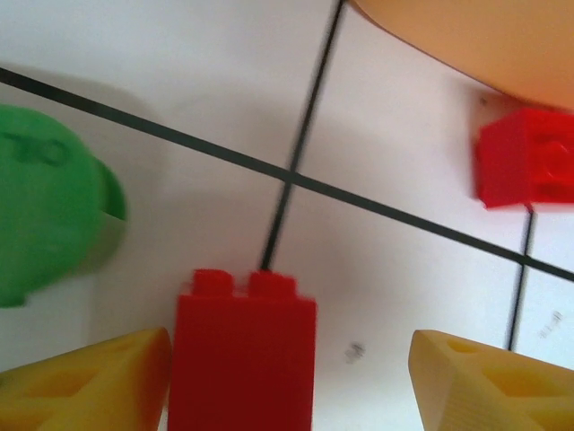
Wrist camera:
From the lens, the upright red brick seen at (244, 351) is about 8 cm away.
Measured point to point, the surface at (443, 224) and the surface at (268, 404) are 9 cm apart.
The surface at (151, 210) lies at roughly 10 cm from the camera.
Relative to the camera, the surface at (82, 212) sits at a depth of 7 cm.
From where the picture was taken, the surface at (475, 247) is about 13 cm away.
